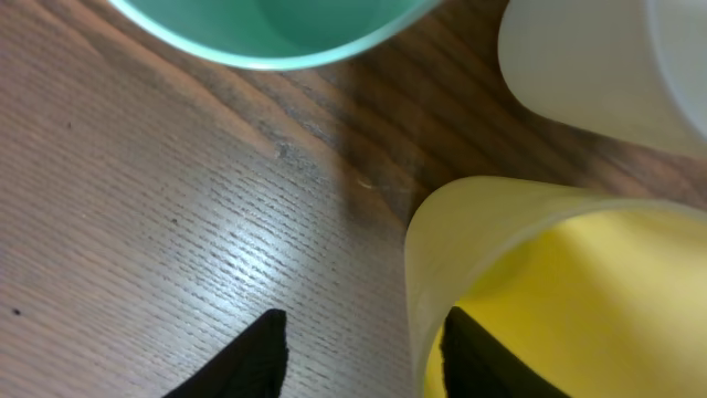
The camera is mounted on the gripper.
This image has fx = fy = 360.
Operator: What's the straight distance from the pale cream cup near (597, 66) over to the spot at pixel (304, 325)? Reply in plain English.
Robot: Measured point to point, the pale cream cup near (597, 66) and the spot at pixel (304, 325) are 14.4 centimetres apart.
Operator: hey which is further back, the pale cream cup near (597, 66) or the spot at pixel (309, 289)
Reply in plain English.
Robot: Of the pale cream cup near (597, 66) and the spot at pixel (309, 289), the one farther from the camera is the spot at pixel (309, 289).
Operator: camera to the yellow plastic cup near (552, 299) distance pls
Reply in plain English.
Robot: Seen from the camera, the yellow plastic cup near (552, 299) lies at a depth of 13.2 centimetres.
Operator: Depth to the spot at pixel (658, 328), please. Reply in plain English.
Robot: Relative to the camera, the spot at pixel (658, 328) sits at a depth of 9.3 centimetres.
